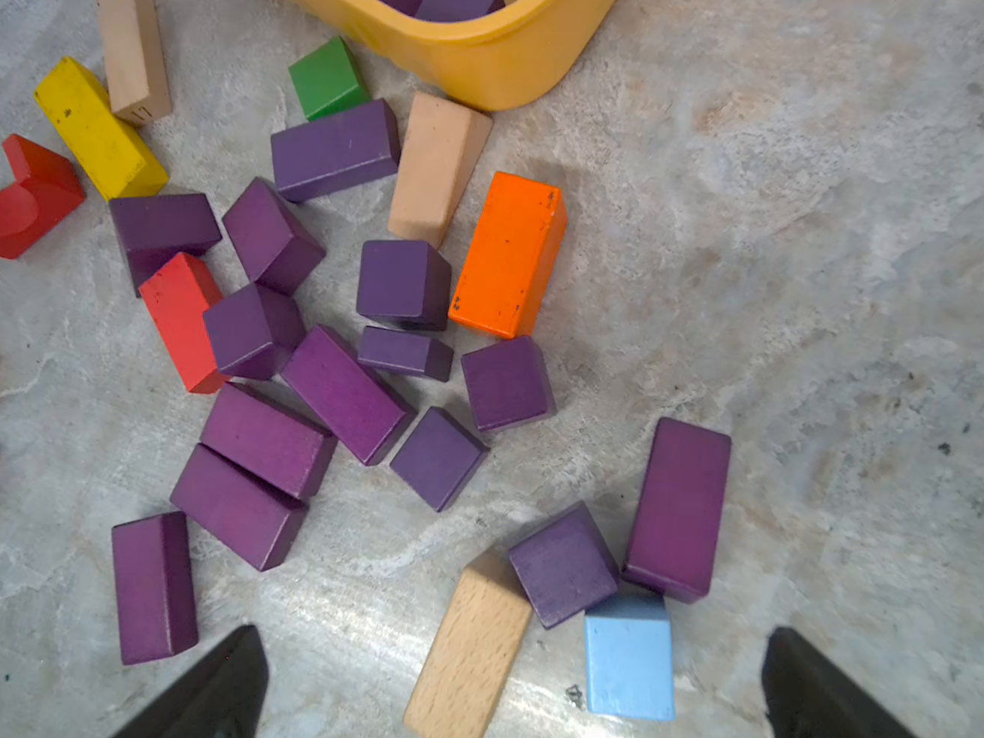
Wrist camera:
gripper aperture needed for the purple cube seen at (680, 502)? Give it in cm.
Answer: 3.2 cm.
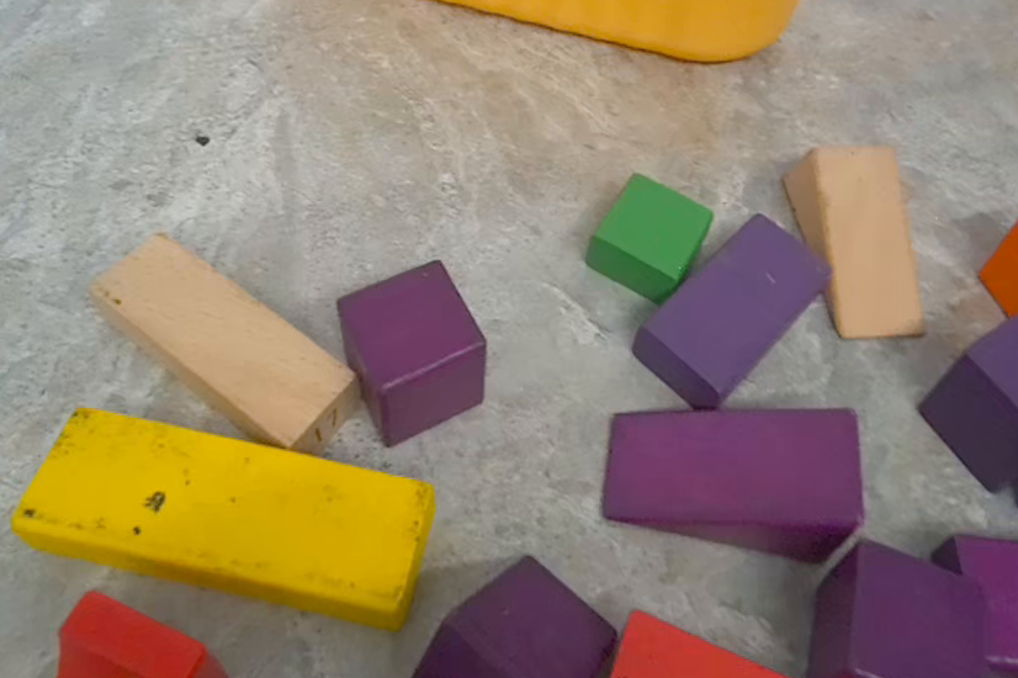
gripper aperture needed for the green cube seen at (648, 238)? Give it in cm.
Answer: 2.9 cm.
